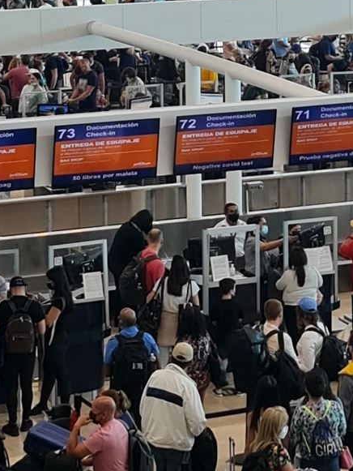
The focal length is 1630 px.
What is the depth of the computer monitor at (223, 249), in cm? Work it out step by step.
Endpoints: (229, 235), (229, 261)
True size ≈ 22.0 cm
Size in pixels = 261 - 235 = 26 px
Distance from the camera = focal length × true size / size in pixels = 1630 × 22.0 / 26 = 1379.2 cm
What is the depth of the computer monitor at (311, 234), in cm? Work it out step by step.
Endpoints: (298, 235), (325, 235)
True size ≈ 24.1 cm
Size in pixels = 325 - 298 = 27 px
Distance from the camera = focal length × true size / size in pixels = 1630 × 24.1 / 27 = 1454.9 cm
